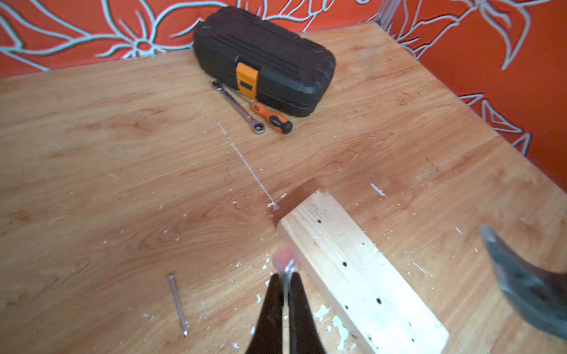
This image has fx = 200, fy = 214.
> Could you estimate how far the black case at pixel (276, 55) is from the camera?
Approximately 341 millimeters
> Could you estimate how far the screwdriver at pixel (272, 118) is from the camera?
Approximately 335 millimeters
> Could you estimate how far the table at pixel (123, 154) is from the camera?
Approximately 286 millimeters
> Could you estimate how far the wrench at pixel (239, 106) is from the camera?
Approximately 356 millimeters
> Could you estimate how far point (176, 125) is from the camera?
Approximately 324 millimeters
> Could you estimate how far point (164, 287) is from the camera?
Approximately 221 millimeters
